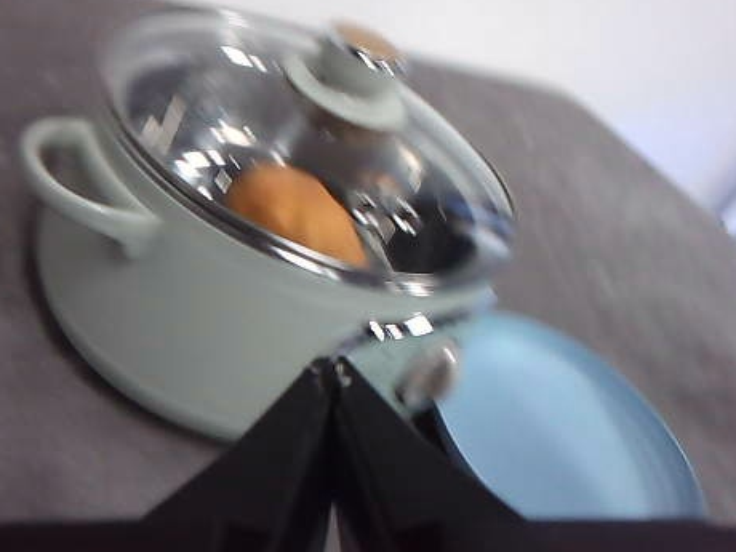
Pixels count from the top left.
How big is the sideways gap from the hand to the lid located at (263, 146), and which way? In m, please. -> 0.041 metres to the left
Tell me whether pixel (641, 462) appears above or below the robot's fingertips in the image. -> below
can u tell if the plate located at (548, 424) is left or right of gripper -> right
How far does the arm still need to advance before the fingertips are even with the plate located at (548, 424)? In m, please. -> ~0.295 metres
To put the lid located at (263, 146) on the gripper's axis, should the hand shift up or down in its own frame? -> down
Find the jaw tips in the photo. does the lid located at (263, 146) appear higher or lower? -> higher
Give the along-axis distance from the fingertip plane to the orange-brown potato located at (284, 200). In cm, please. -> ~25.9 centimetres
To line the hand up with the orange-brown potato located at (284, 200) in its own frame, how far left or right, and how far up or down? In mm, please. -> 25 millimetres to the left, then 48 millimetres down
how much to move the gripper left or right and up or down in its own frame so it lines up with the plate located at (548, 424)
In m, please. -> 0.145 metres to the right, then 0.217 metres down
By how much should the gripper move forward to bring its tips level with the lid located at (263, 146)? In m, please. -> ~0.319 metres
